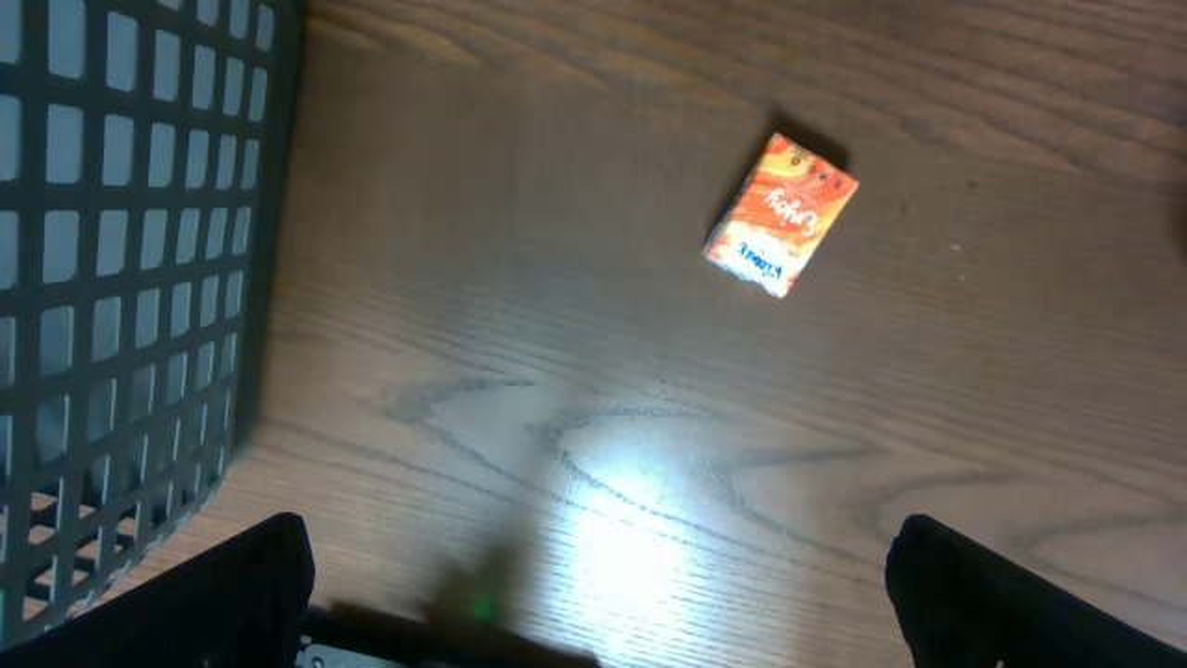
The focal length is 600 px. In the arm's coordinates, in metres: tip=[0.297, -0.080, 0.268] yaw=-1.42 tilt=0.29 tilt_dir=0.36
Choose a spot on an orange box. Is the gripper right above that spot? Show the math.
Orange box: pixel (798, 192)
Spot straight below the gripper: (625, 312)
Offset right in the picture ~ 0.089 m
Offset up in the picture ~ 0.069 m
Picture right, in the arm's axes = (cos(yaw), sin(yaw)) = (cos(-1.42), sin(-1.42)) = (0.150, -0.989)
Picture up, in the arm's axes = (-sin(yaw), cos(yaw)) = (0.989, 0.150)
Move = offset right * picture right + offset up * picture up = 0.089 * (0.150, -0.989) + 0.069 * (0.989, 0.150) = (0.082, -0.078) m
New position = tip + move = (0.297, -0.080) + (0.082, -0.078) = (0.379, -0.158) m
Length of the move = sqrt(0.082**2 + (-0.078)**2) = 0.113 m
Lined up (within 0.02 m)? 0.113 >= 0.02, so no
